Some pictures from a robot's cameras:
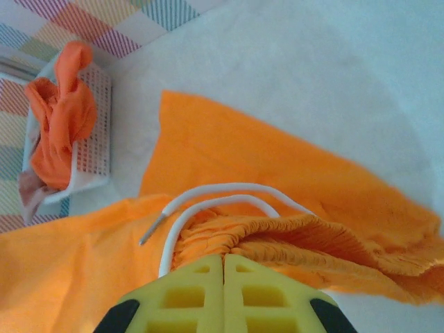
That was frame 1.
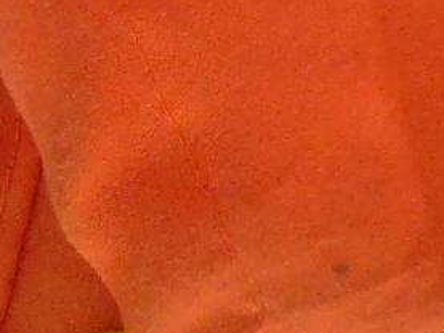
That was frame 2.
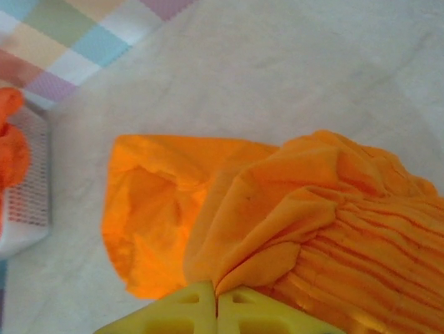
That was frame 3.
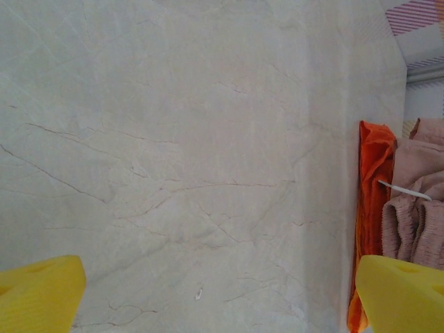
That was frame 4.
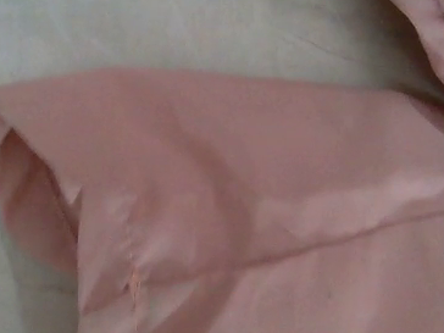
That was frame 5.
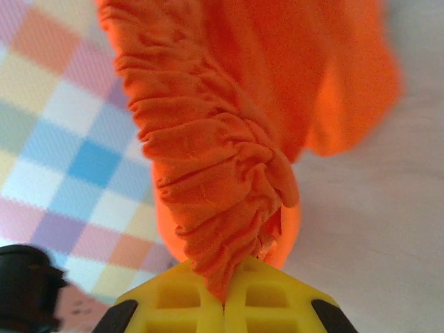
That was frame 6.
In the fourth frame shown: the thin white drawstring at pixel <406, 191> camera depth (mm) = 391
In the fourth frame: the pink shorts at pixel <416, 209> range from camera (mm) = 379
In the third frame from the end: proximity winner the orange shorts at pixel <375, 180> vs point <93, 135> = point <93, 135>
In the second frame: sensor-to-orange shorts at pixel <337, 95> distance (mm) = 77
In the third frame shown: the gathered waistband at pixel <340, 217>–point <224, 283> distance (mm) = 43
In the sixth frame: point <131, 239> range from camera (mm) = 671
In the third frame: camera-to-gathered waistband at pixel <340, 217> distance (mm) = 103
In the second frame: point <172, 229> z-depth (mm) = 75
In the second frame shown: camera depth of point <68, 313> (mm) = 92
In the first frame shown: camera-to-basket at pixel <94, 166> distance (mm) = 579
